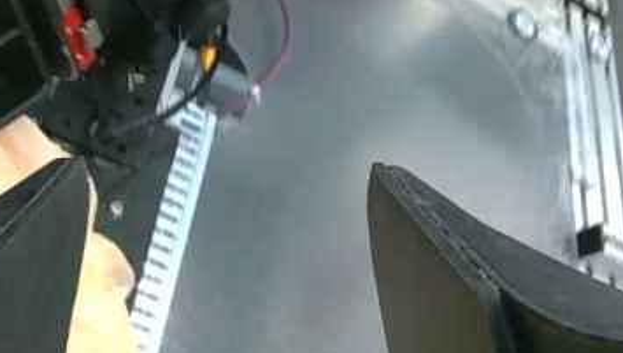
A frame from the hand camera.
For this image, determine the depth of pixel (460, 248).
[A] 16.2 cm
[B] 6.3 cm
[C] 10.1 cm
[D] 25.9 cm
[C]
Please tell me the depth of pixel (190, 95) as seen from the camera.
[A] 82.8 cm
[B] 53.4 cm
[B]
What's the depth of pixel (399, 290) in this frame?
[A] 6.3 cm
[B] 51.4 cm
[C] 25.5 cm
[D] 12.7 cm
[D]
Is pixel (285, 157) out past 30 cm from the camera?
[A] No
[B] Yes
[B]
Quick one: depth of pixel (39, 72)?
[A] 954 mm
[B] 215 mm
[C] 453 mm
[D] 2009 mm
[B]
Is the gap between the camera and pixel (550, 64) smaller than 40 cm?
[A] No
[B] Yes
[A]
